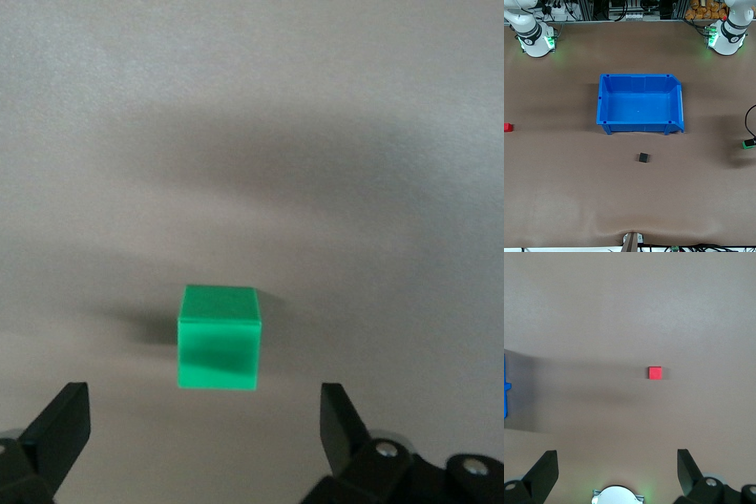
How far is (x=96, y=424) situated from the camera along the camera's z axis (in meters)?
0.21

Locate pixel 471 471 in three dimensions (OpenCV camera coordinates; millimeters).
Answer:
(51, 52, 97)

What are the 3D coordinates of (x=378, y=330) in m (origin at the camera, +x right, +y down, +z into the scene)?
(0.063, 0.039, 0.205)

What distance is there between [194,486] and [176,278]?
0.13 metres

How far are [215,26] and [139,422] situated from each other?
195 mm

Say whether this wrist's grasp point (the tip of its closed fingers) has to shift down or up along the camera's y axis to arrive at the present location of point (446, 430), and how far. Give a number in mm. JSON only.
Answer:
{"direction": "down", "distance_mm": 35}

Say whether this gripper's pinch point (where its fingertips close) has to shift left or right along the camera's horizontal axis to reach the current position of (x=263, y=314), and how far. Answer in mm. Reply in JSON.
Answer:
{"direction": "right", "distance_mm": 24}

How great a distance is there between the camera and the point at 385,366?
212mm

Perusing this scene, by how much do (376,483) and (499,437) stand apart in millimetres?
185

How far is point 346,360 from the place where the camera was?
0.688ft

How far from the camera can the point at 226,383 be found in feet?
0.55

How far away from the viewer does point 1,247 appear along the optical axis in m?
0.18

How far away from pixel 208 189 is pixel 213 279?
0.140ft

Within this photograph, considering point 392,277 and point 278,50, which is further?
point 392,277

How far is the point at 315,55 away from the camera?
0.533ft

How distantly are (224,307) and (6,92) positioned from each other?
0.409 ft

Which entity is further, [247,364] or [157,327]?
[157,327]

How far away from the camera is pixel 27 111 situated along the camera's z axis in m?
0.16

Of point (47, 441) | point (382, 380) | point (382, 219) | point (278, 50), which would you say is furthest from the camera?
point (382, 380)

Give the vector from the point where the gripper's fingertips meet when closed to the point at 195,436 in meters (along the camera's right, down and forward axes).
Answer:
(-0.012, 0.037, 0.058)

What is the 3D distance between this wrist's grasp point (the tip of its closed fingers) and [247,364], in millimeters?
25

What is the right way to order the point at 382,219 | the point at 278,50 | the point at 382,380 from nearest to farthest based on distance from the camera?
1. the point at 278,50
2. the point at 382,219
3. the point at 382,380

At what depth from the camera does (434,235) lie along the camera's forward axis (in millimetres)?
190

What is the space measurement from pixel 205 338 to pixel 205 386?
0.88 inches

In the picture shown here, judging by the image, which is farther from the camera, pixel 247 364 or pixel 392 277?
pixel 392 277

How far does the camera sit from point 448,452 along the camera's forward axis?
0.766 ft

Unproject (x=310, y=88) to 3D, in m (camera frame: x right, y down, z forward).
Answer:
(0.023, -0.067, 0.167)
